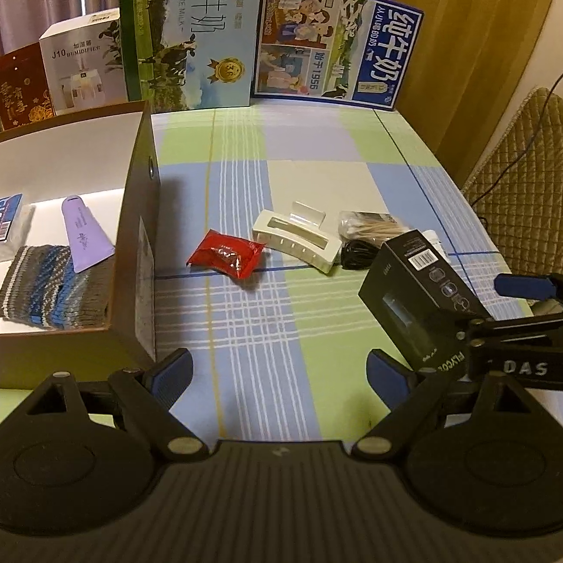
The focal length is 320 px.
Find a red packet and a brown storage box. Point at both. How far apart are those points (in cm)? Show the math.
Red packet: at (234, 257), depth ≈ 29.0 cm
Brown storage box: at (99, 151), depth ≈ 30.2 cm
Difference across the image ≈ 20.2 cm
Depth difference = 30.2 − 29.0 = 1.2 cm
Straight-line distance = √(difference across the image² + depth difference²) = √(20.2² + 1.2²) = 20.2 cm
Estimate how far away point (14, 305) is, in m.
0.233
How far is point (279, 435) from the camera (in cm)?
23.1
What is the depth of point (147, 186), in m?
0.275
